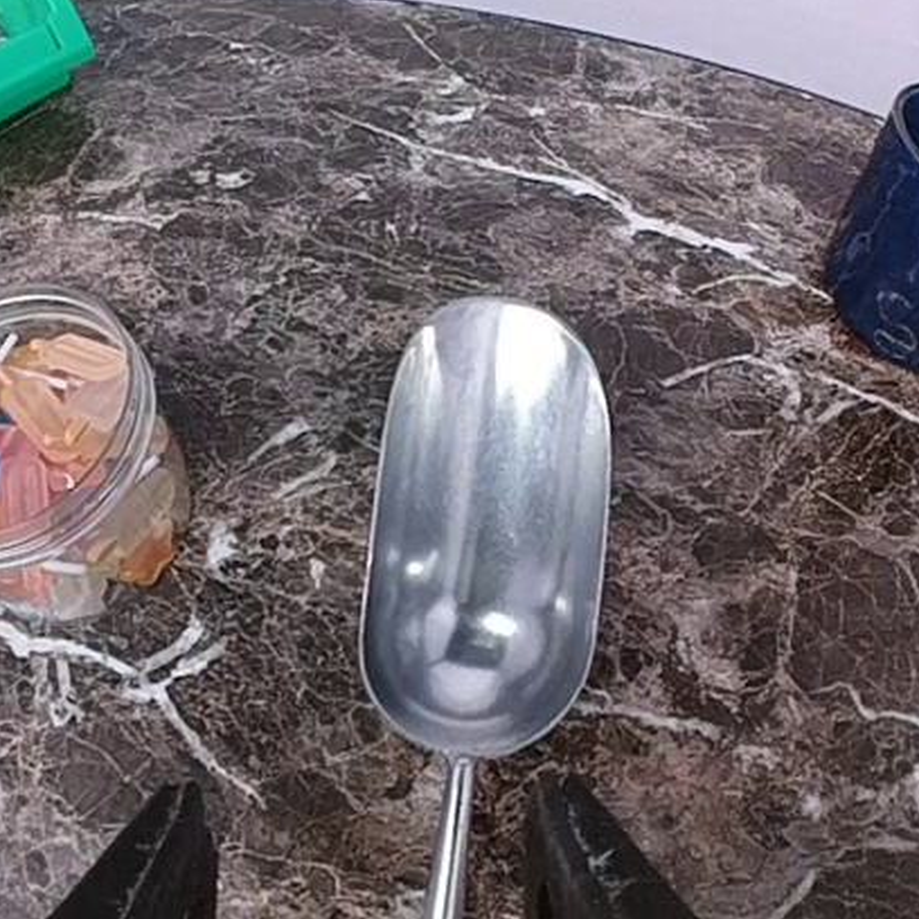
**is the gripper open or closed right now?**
the gripper is open.

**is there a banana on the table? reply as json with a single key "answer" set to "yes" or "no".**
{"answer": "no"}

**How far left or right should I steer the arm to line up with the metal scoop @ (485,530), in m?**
Right by 0.028 metres.

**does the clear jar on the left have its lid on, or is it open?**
the jar is open, with no lid on it.

